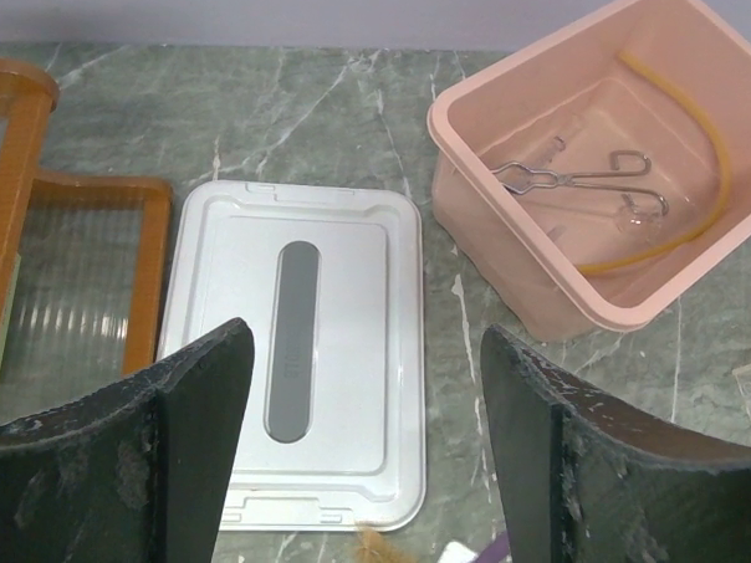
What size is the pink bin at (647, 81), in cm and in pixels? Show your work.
Physical size ≈ 29.5 cm
Edges: (476, 266), (743, 39)
Size in pixels = √((743 - 476)² + (266 - 39)²) = 350 px
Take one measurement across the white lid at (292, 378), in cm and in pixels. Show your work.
Physical size ≈ 28.9 cm
Edges: (292, 185), (292, 530)
Size in pixels = 530 - 185 = 345 px
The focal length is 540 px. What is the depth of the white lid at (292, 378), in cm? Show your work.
Distance = focal length · physical size / size in pixels = 540 · 28.9 / 345 = 45.2 cm
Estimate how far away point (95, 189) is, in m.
0.453
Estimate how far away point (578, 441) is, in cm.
7.4
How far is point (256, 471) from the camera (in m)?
0.400
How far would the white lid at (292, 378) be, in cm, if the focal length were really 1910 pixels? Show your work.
Distance = focal length · physical size / size in pixels = 1910 · 28.9 / 345 = 160.0 cm
